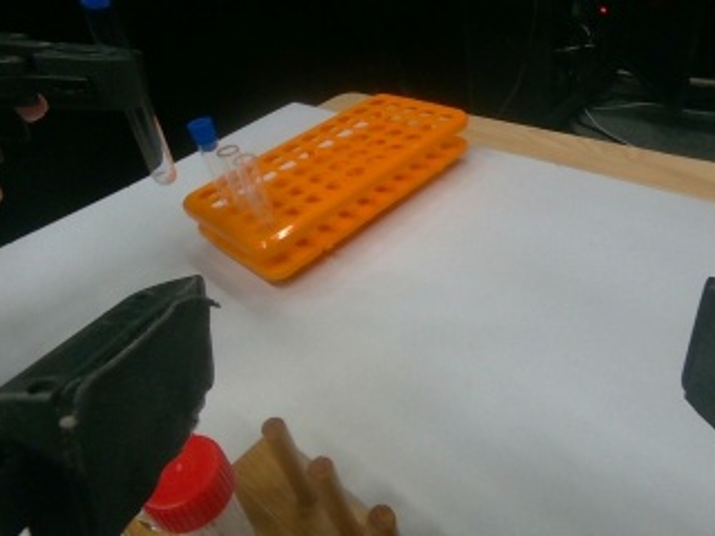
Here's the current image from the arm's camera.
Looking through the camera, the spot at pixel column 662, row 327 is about 0.274 meters away.
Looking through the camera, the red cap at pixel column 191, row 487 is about 0.175 meters away.
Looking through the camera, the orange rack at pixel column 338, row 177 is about 0.394 meters away.
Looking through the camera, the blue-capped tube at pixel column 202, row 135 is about 0.343 meters away.
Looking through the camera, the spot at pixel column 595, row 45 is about 1.697 meters away.
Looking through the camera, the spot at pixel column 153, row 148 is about 0.259 meters away.
